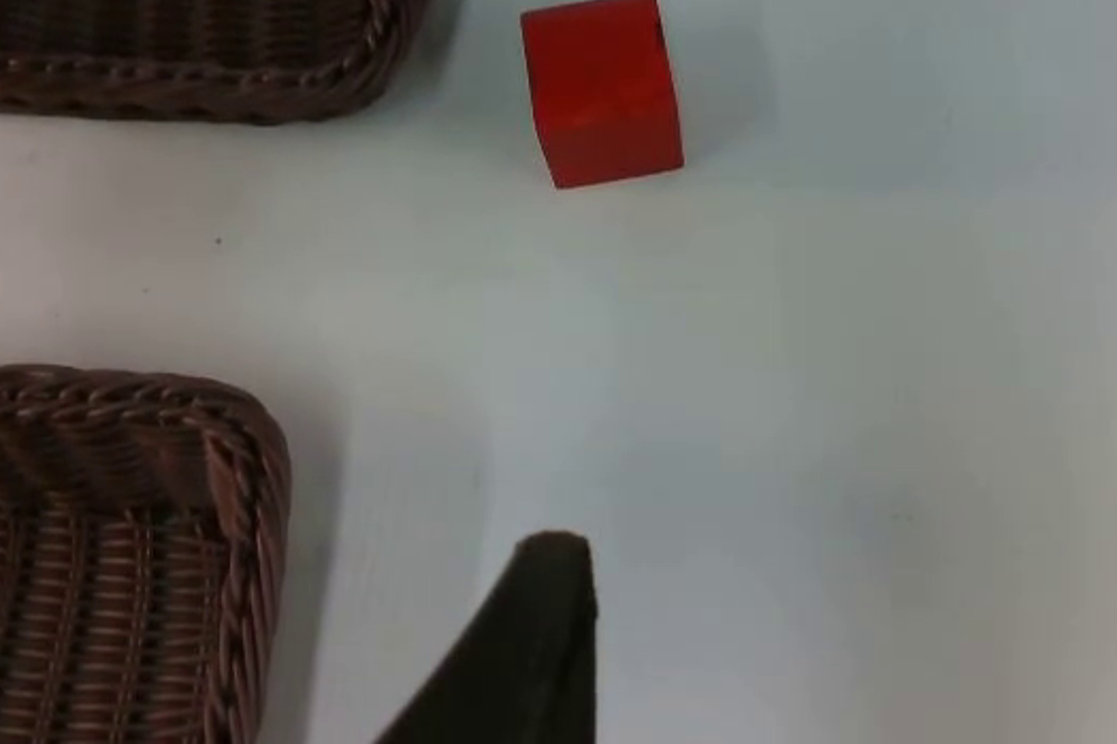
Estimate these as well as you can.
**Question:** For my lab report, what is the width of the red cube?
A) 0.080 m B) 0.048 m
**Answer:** B

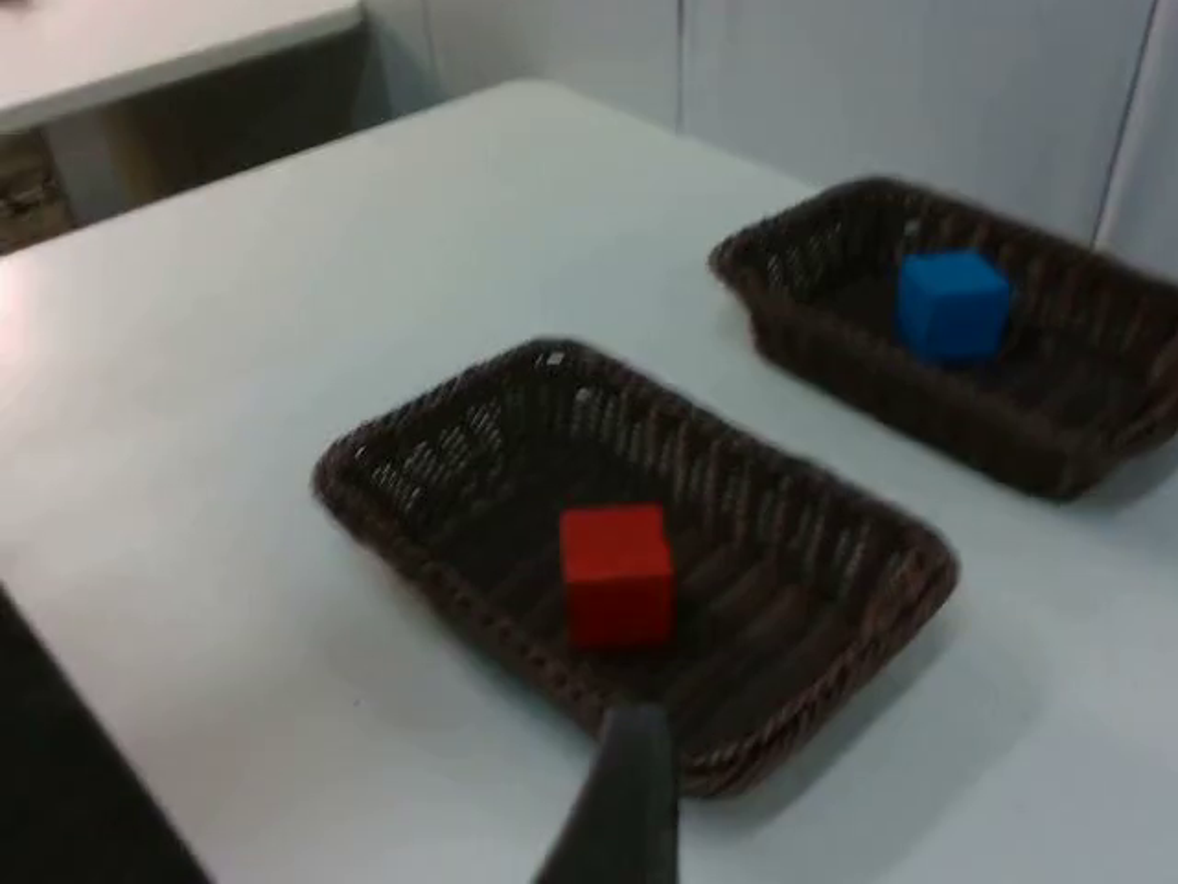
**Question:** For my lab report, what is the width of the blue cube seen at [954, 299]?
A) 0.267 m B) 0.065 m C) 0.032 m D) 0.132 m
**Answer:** B

